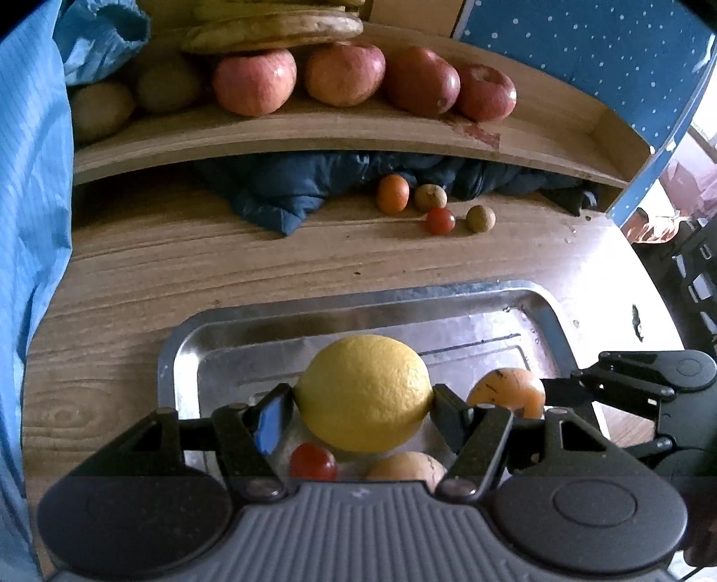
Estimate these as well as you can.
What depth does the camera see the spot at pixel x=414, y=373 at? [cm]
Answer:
13.3 centimeters from the camera.
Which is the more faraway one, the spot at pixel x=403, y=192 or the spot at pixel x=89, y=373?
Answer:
I think the spot at pixel x=403, y=192.
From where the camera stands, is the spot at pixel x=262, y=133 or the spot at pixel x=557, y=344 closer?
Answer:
The spot at pixel x=262, y=133, by the look of it.
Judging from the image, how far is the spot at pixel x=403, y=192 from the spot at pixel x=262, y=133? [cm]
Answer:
About 12.5 centimeters.
